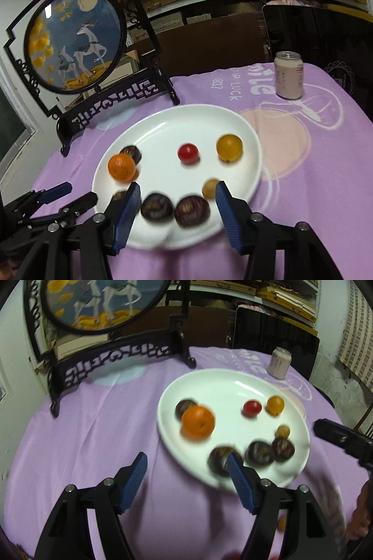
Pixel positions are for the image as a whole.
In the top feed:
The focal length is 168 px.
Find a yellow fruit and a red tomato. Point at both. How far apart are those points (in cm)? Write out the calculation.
Yellow fruit: at (229, 147), depth ≈ 20.7 cm
Red tomato: at (188, 152), depth ≈ 23.5 cm
Gap across the image ≈ 5.1 cm
Depth gap = 23.5 - 20.7 = 2.8 cm
Straight-line distance = sqrt(gap across the image^2 + depth gap^2) = sqrt(5.1^2 + 2.8^2) = 5.8 cm
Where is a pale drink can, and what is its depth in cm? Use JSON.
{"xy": [289, 78], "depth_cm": 25.3}
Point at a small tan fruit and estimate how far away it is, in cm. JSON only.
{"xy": [210, 188], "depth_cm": 18.1}
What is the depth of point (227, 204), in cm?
9.2
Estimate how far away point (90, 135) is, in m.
0.452
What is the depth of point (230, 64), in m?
0.921
